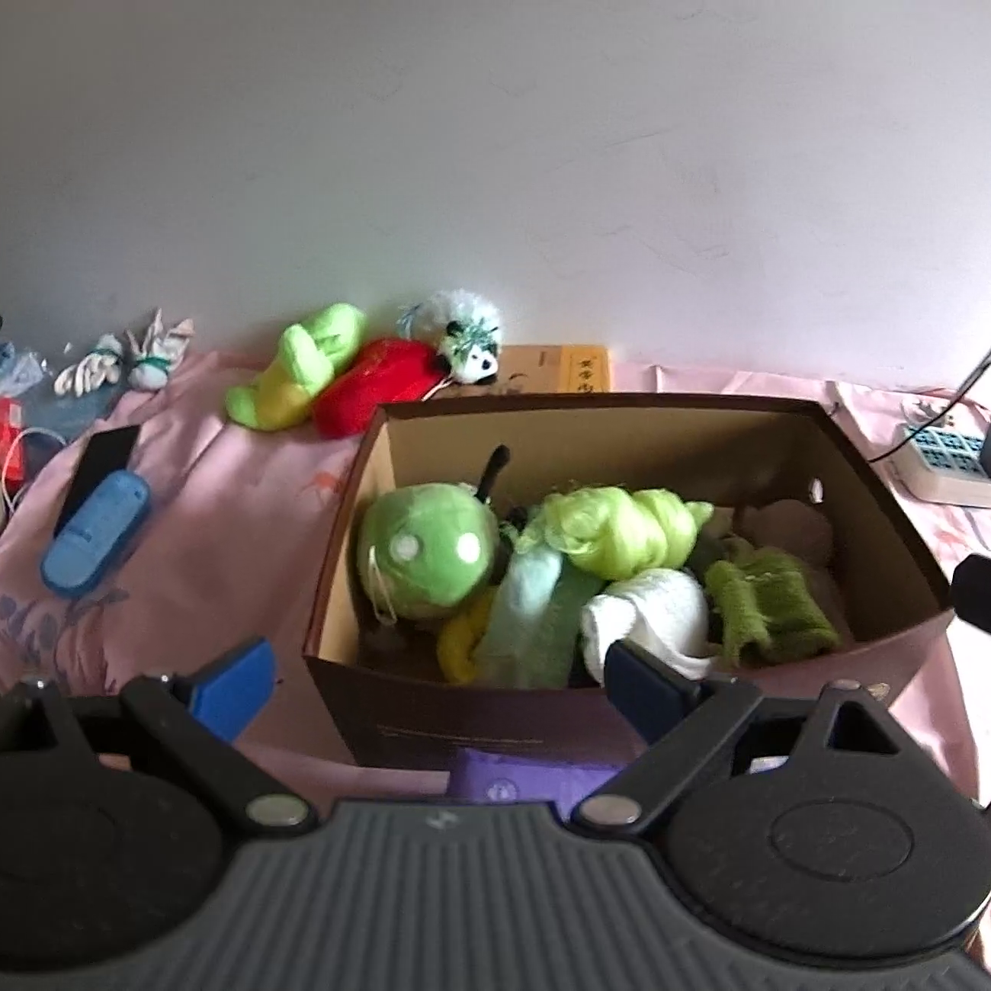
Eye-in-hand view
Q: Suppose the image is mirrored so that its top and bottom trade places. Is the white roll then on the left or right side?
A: right
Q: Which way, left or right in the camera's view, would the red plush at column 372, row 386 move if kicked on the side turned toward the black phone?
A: right
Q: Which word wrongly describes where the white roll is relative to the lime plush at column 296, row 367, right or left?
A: left
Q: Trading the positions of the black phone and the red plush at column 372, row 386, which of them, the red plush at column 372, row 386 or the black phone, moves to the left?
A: the red plush
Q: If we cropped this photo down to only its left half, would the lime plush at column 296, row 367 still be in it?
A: yes
